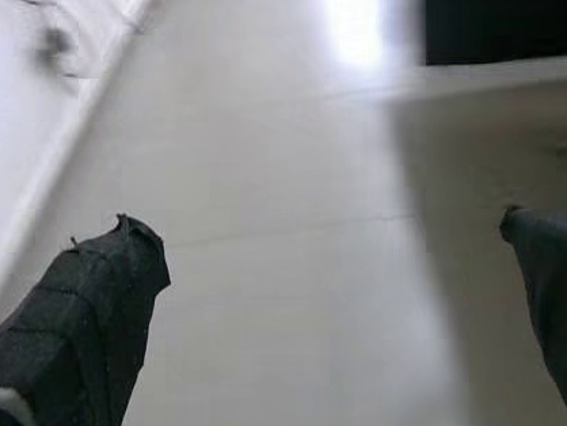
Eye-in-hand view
the depth at the spot at (115, 248)? Use centimetres. Digits only.
Answer: 8.7
How far back is the spot at (389, 398) relative to the spot at (528, 217), as seen by the camera? Use centimetres. Digits only.
Answer: 83.7
What's the z-distance of the spot at (64, 266) from the camera? Use centimetres. Digits only.
Answer: 8.5
Could you work out the distance between the spot at (115, 248) and the spot at (102, 262)? Use centimetres. Digits only.
Answer: 0.5
What is the true 3D distance from the spot at (57, 284) to the spot at (126, 349)? Use centimetres. Digits only.
Answer: 1.5
